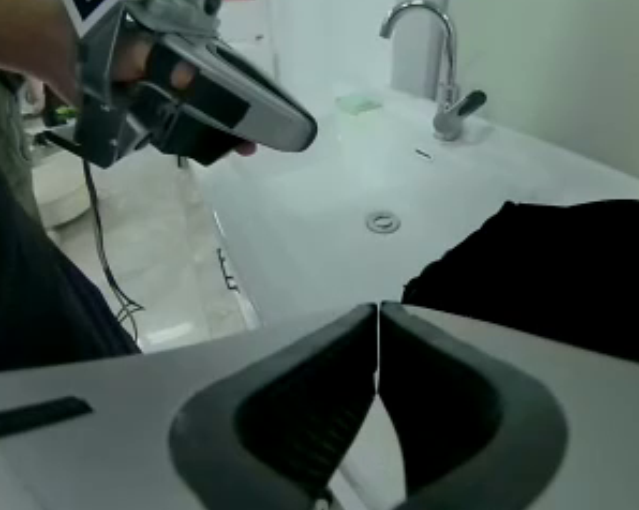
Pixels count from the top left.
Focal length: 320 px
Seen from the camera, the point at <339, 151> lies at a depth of 0.751 meters.
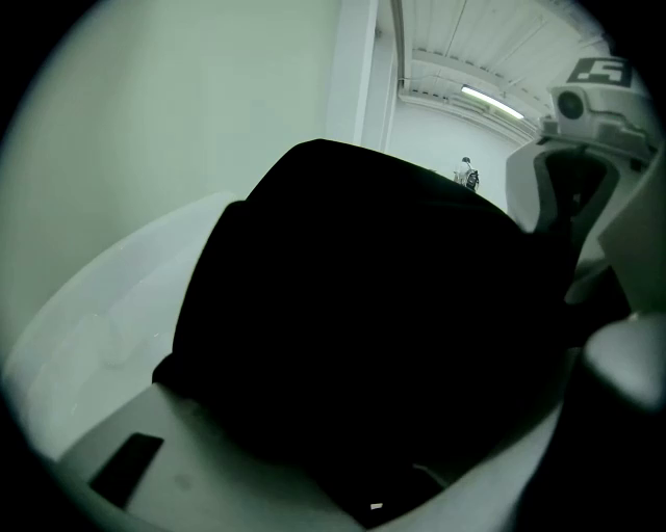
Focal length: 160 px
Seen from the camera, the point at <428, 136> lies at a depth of 2.341 meters.
